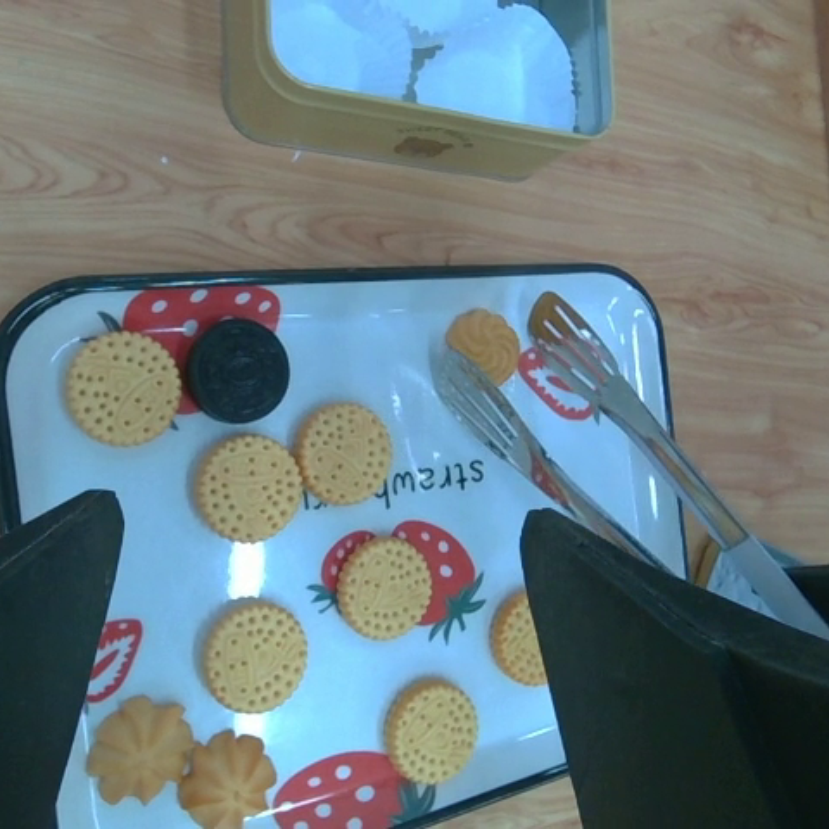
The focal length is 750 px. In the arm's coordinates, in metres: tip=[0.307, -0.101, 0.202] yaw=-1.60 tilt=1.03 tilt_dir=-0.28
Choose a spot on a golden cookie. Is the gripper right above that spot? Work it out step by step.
Golden cookie: pixel (121, 384)
Going straight down, the gripper lands at: (153, 506)
Error right in the image ≈ -0.017 m
Error up in the image ≈ 0.050 m
Image right, in the arm's axes = (cos(yaw), sin(yaw)) = (cos(-1.60), sin(-1.60)) = (-0.029, -1.000)
Image up, in the arm's axes = (-sin(yaw), cos(yaw)) = (1.000, -0.029)
Move = error right · image right + error up · image up = -0.017 · (-0.029, -1.000) + 0.050 · (1.000, -0.029) = (0.050, 0.016) m
New position = tip + move = (0.307, -0.101) + (0.050, 0.016) = (0.357, -0.085) m
Length of the move = √(0.050² + 0.016²) = 0.052 m
Lined up (within 0.02 m)? 0.052 ≥ 0.02, so no
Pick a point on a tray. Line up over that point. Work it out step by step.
Tray: pixel (360, 320)
Going straight down, the gripper lands at: (153, 506)
Error right in the image ≈ 0.094 m
Error up in the image ≈ 0.091 m
Image right, in the arm's axes = (cos(yaw), sin(yaw)) = (cos(-1.60), sin(-1.60)) = (-0.029, -1.000)
Image up, in the arm's axes = (-sin(yaw), cos(yaw)) = (1.000, -0.029)
Move = error right · image right + error up · image up = 0.094 · (-0.029, -1.000) + 0.091 · (1.000, -0.029) = (0.088, -0.097) m
New position = tip + move = (0.307, -0.101) + (0.088, -0.097) = (0.395, -0.198) m
Length of the move = √(0.088² + (-0.097)²) = 0.131 m
Already lined up (within 0.02 m)? 0.131 ≥ 0.02, so no
